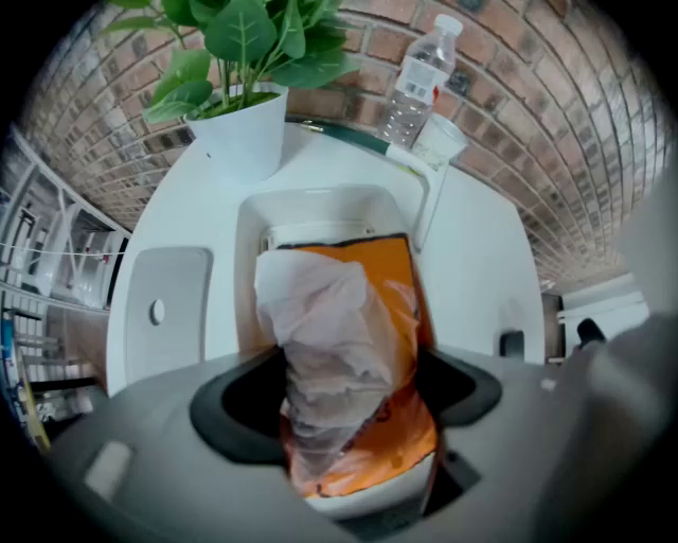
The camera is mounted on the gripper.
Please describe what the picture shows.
A fisheye view from a gripper shows an orange package partly covered by whitish translucent plastic at a white bin, with a leafy potted plant, a plastic bottle and a brick wall beyond.
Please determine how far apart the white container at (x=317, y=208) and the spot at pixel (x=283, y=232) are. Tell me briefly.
Somewhere around 4.6 cm.
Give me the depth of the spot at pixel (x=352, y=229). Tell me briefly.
Roughly 16.7 cm from the viewpoint.
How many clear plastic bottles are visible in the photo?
There is one clear plastic bottle.
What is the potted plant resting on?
The white table
